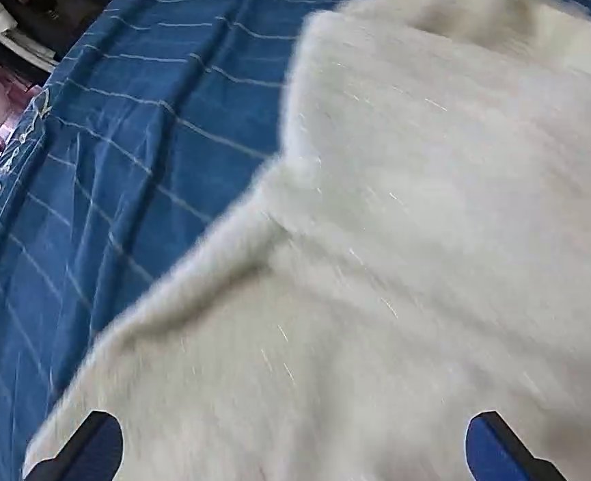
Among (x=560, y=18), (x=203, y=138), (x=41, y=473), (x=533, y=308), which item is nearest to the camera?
(x=41, y=473)

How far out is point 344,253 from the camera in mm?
226

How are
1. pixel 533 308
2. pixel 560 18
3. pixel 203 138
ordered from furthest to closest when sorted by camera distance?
pixel 203 138 → pixel 560 18 → pixel 533 308

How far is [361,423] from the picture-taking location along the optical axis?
18.0 cm

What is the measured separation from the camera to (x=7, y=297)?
1.381 feet

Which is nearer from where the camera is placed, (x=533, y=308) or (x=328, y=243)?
(x=533, y=308)

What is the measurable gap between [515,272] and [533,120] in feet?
0.311

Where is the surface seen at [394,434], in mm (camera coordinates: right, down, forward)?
(45, 86, 170)

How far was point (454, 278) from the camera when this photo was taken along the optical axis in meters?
0.191

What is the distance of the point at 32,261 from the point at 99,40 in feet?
1.277

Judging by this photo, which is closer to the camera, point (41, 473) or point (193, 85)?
point (41, 473)

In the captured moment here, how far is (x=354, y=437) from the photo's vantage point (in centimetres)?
17.8

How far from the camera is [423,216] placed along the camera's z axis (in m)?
0.214

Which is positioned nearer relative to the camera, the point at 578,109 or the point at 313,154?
the point at 578,109

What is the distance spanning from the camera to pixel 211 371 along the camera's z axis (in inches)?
8.98

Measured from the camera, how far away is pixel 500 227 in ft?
0.625

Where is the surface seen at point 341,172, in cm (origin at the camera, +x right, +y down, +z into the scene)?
(2.8, -4.2, 25.0)

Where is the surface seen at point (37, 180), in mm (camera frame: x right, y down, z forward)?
(-363, -94, 506)

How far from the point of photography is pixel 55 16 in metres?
1.254

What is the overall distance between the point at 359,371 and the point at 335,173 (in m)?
0.120

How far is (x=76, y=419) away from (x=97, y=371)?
3.9cm

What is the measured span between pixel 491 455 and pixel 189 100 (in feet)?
1.275

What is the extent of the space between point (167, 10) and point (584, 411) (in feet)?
2.174
